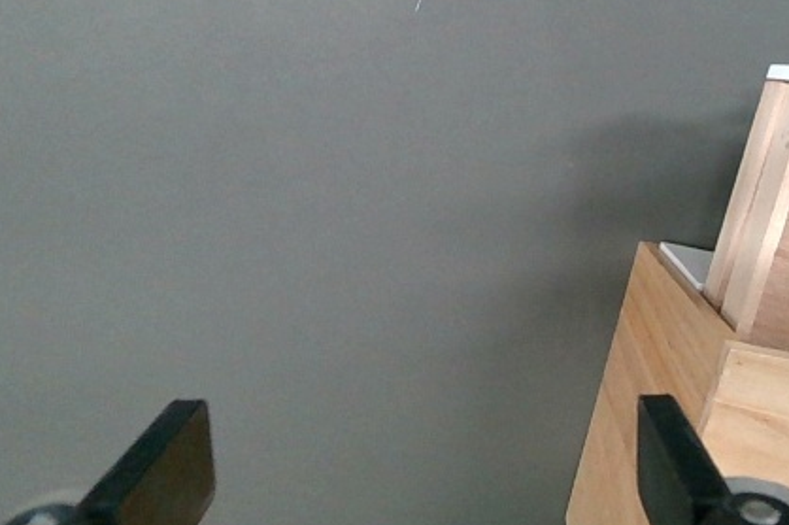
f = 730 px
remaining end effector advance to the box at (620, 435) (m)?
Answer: approximately 0.355 m
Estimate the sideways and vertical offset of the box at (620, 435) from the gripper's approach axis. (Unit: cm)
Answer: 11.6 cm to the right, then 16.4 cm down
